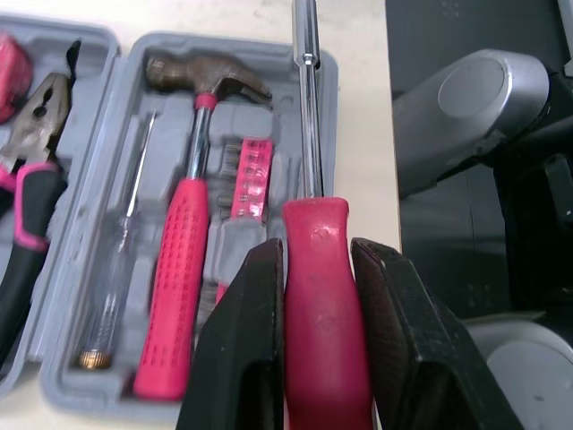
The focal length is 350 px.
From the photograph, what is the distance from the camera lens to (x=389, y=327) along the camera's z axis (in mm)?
65

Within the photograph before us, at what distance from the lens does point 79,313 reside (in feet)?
0.507

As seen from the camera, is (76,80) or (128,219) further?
(76,80)

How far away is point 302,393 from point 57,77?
212 millimetres

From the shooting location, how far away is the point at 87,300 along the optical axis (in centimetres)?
15.8

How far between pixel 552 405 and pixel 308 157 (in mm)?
234

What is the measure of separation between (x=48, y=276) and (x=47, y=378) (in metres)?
0.043

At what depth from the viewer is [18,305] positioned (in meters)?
0.153

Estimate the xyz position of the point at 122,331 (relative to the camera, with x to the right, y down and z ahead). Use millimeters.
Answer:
(-76, 53, 161)

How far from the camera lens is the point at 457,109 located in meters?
0.304

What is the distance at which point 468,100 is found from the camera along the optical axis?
11.75 inches

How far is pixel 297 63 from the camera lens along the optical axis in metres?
0.117

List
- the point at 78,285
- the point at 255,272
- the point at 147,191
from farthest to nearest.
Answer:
the point at 147,191, the point at 78,285, the point at 255,272

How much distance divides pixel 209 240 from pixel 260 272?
0.103m

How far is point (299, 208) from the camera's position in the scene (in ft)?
0.306

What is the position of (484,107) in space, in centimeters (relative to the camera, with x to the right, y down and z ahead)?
(16.2, -8.9, 28.8)

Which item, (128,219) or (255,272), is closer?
(255,272)
